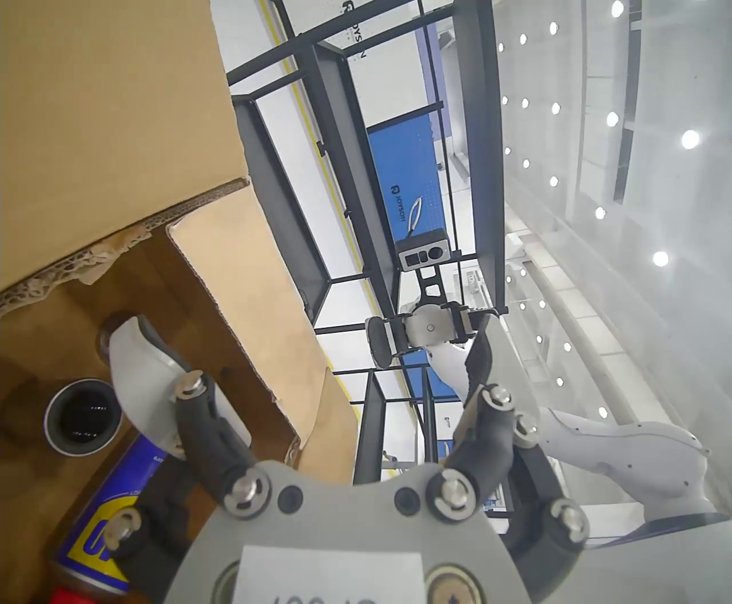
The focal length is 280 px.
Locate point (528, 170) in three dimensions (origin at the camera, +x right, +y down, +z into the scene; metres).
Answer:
(3.466, -2.663, 5.147)

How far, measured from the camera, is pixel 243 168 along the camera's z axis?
0.230 meters

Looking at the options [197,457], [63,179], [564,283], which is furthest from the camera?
[564,283]

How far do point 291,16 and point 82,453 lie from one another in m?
3.085

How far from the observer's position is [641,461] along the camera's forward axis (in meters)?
0.370

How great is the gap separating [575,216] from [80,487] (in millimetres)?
6301

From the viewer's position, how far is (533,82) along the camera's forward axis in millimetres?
4323

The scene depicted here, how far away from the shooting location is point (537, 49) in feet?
13.031

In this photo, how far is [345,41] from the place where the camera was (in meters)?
2.091

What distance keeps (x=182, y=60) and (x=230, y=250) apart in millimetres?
120

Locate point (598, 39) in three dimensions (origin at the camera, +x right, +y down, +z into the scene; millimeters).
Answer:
(3219, -3468, 3053)

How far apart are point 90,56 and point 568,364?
619.5 centimetres

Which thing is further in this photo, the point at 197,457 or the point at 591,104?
the point at 591,104

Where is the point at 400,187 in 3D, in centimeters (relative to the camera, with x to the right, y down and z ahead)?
(51.2, -120.9, 274.2)

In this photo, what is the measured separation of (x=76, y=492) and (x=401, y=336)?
13.17 inches

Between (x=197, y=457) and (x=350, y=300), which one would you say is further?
(x=350, y=300)

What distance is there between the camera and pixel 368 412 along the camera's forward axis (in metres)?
1.588

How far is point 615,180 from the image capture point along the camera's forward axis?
12.053 feet

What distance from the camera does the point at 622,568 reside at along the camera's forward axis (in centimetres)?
28.7

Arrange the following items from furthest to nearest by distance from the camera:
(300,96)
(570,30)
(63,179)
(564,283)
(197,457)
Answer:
(564,283) → (570,30) → (300,96) → (63,179) → (197,457)

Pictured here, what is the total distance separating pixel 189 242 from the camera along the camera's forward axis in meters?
0.161

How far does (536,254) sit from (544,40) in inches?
135.32

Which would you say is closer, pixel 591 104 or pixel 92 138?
pixel 92 138
